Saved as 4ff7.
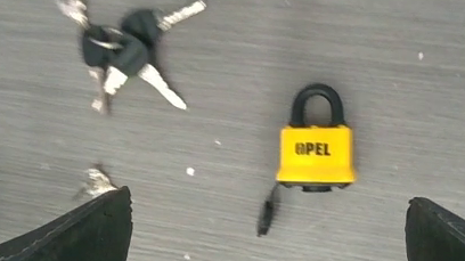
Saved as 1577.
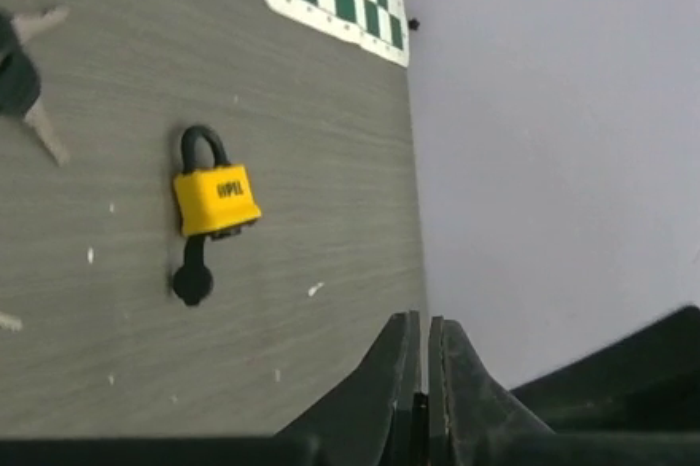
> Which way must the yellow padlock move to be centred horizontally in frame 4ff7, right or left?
Left
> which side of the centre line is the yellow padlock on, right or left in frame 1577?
Left
